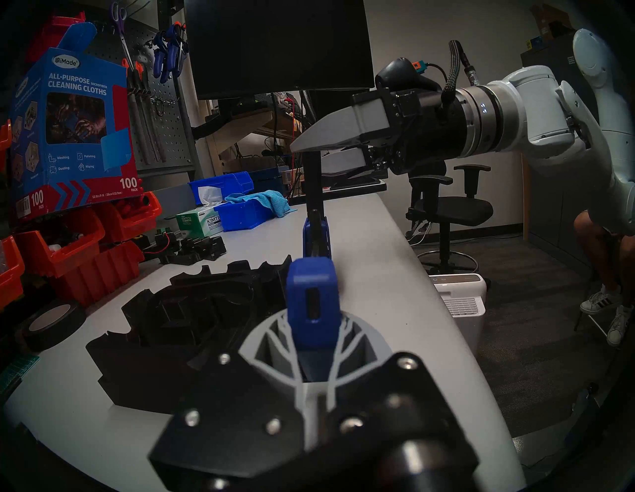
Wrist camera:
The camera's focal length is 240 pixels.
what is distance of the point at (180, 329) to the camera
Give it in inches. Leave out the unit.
6.0

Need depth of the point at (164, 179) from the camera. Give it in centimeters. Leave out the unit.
72.7

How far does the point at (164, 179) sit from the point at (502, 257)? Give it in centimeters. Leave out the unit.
244.3

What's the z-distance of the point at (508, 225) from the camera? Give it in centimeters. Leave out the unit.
236.4

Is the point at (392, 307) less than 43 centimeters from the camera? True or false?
True

